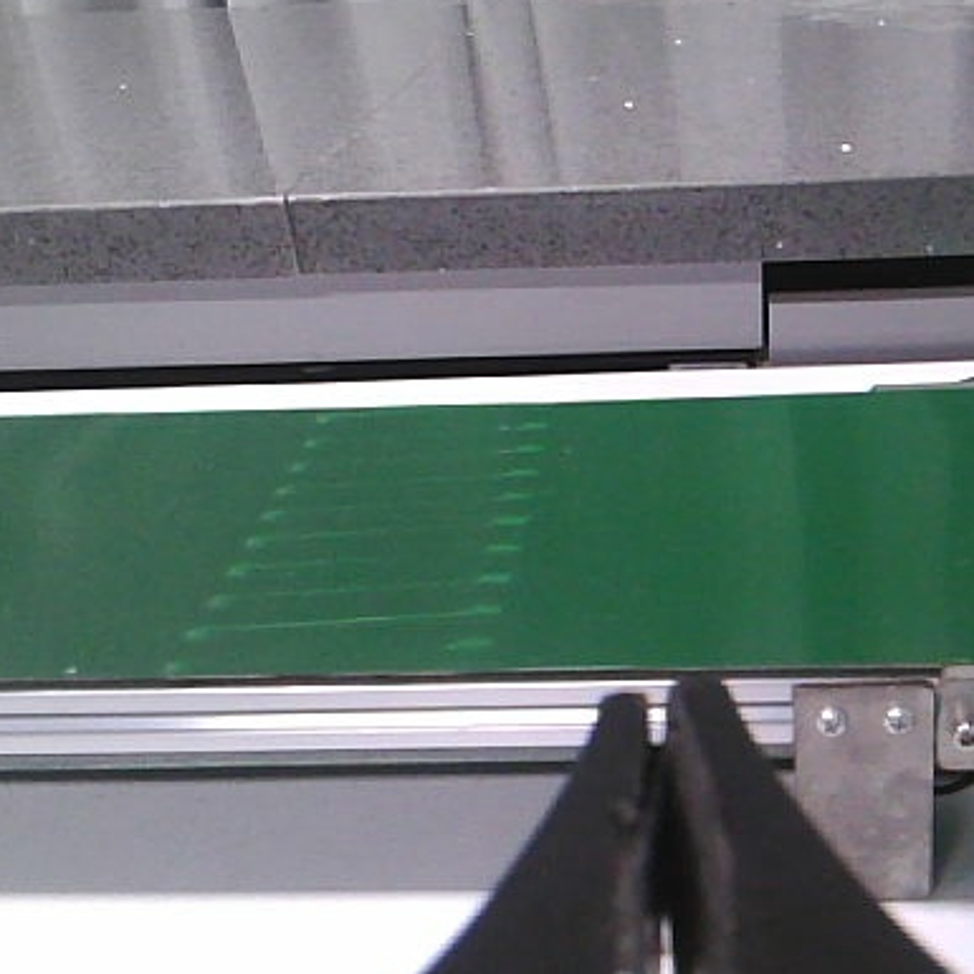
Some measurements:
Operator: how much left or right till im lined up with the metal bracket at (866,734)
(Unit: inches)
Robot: 1.9 inches right
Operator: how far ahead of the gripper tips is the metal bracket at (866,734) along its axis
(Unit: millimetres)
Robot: 159 millimetres
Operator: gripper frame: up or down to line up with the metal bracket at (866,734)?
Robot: down
